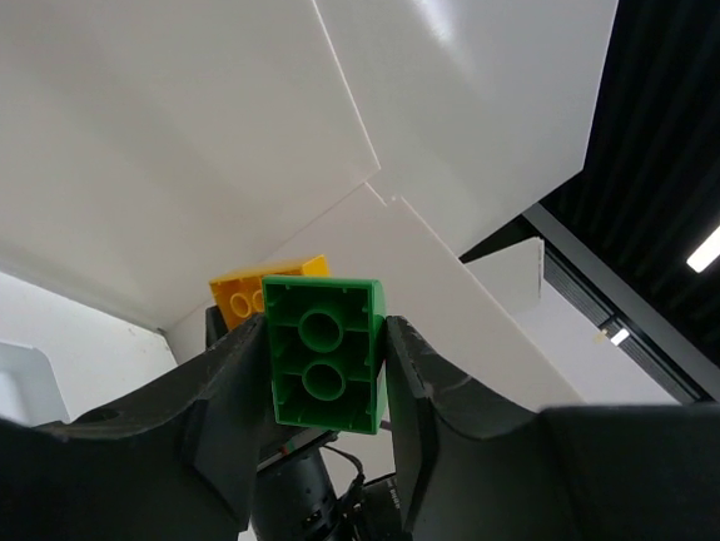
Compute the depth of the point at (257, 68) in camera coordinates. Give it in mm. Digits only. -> 662
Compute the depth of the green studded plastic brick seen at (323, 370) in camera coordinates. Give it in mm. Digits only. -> 143
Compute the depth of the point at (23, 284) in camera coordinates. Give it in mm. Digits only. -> 644
